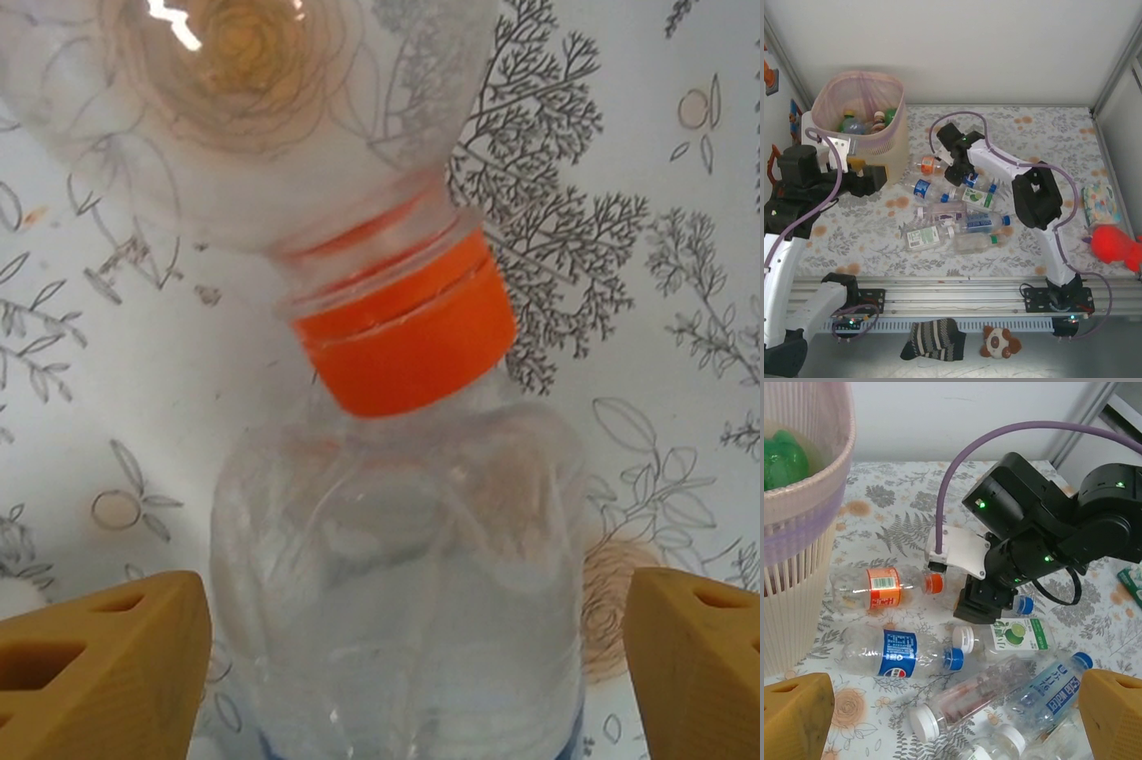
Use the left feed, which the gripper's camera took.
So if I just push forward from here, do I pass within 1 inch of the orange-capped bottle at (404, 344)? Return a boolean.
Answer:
false
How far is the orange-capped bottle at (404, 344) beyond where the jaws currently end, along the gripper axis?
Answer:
about 0.7 centimetres
